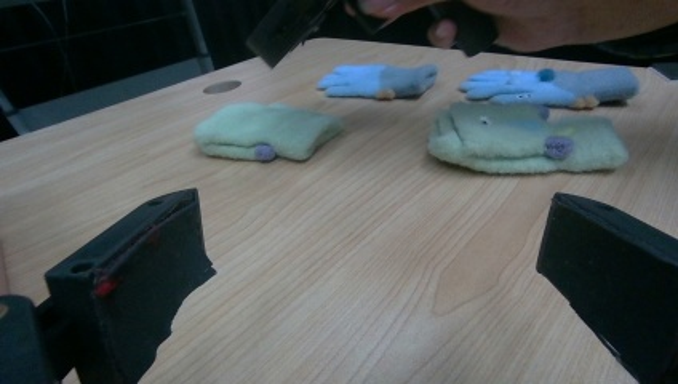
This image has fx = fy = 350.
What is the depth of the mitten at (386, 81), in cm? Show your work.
True span ≈ 12.8 cm
Opposite edges: (320, 81), (434, 81)
Span in pixels = 434 - 320 = 114 px
Distance from the camera = focal length × true span / span in pixels = 350 × 12.8 / 114 = 39.3 cm
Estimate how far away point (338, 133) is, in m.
0.295
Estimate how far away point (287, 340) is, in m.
0.144
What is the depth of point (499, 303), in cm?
14.7
